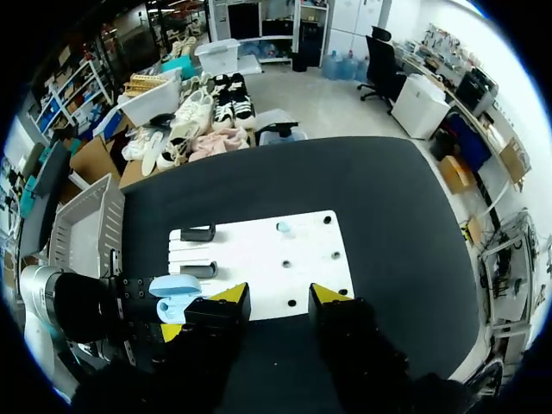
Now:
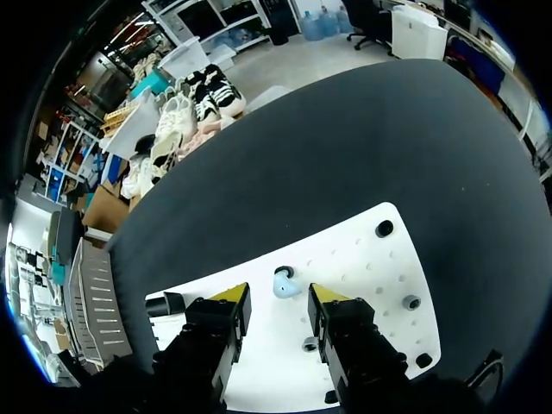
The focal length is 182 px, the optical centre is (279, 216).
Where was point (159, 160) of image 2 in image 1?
[176, 140]
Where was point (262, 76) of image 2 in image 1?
[271, 95]
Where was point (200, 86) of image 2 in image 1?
[224, 90]
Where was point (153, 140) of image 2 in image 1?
[170, 118]
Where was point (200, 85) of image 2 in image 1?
[224, 89]
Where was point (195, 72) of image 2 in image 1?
[224, 75]
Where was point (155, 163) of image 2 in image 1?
[172, 141]
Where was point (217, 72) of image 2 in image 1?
[242, 83]
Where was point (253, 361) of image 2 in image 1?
[250, 274]
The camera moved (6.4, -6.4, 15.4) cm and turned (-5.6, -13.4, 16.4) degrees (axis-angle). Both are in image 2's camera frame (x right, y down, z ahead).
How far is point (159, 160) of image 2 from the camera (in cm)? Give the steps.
In image 1: (176, 140)
Lens distortion: too large to triangulate
Depth by eye: about 49.7 cm
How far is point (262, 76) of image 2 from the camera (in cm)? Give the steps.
In image 1: (271, 95)
Lens distortion: too large to triangulate
Depth by eye: about 150.5 cm
